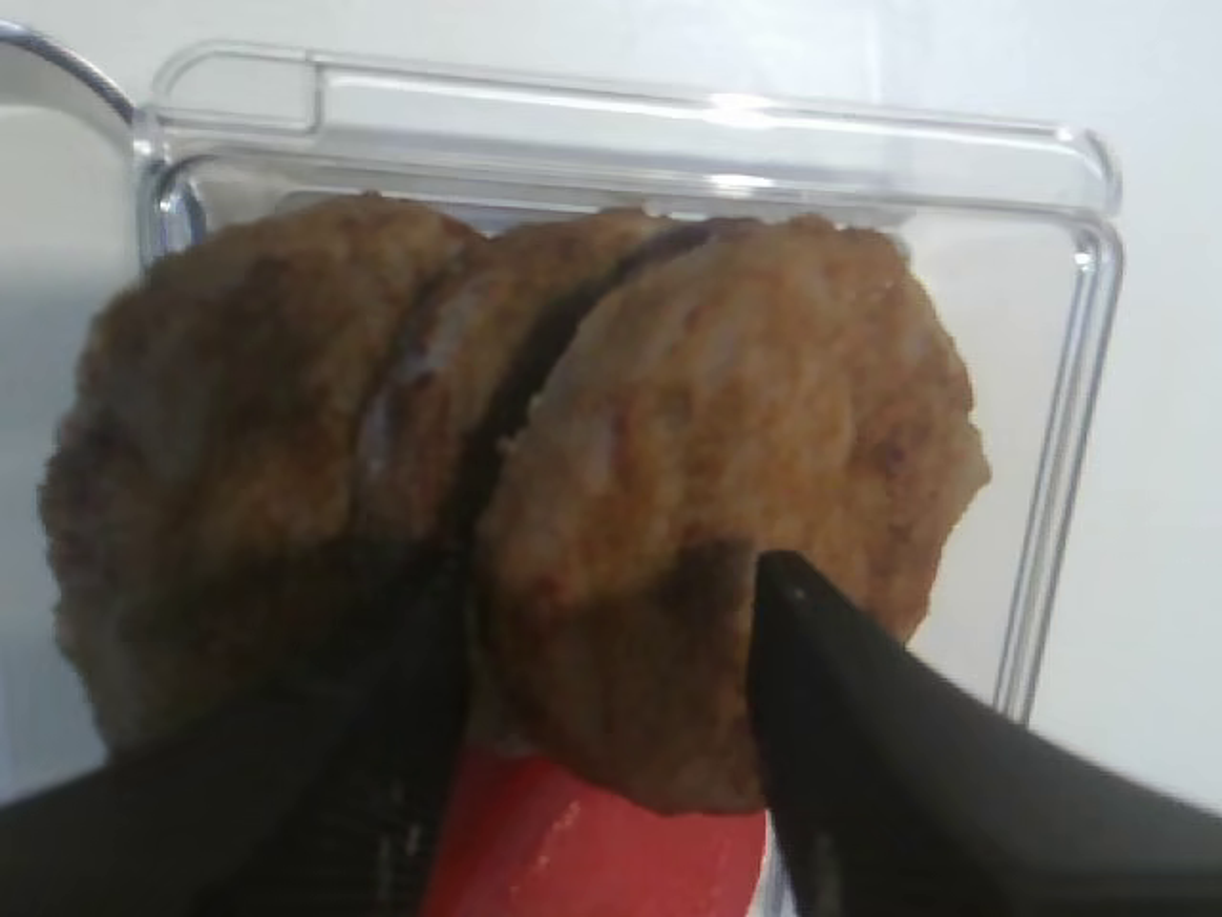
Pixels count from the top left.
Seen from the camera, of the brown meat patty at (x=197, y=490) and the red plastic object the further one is the red plastic object.
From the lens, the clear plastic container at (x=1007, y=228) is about 18.7 centimetres away.
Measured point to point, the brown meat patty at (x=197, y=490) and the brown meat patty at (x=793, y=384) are 7.2 centimetres apart.
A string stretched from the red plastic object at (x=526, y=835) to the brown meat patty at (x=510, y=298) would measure 9.2 centimetres.
